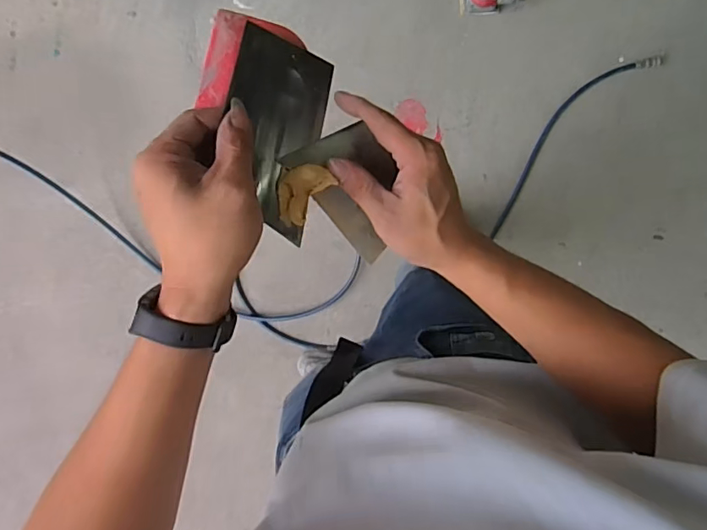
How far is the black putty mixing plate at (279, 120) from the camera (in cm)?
36.0
